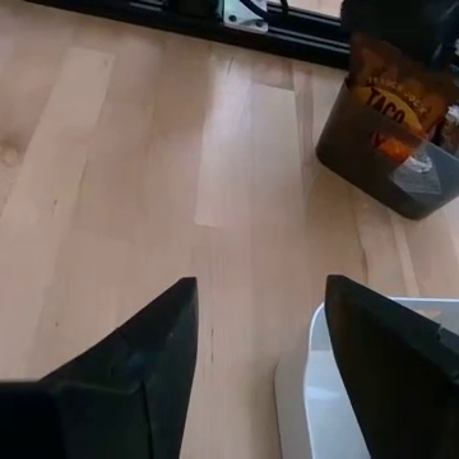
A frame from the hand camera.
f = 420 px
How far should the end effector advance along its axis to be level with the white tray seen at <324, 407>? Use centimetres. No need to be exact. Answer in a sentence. Along where the gripper points, the separation between its tips and the white tray seen at <324, 407> is 12 centimetres.
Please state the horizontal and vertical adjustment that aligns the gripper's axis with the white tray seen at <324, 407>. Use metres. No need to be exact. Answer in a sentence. The alignment correction needed for the white tray seen at <324, 407> in the gripper frame is 0.06 metres to the right and 0.15 metres down.
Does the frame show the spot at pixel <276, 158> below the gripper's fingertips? No.
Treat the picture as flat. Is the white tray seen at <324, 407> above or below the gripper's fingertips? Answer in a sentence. In the picture, the white tray seen at <324, 407> is below the gripper's fingertips.
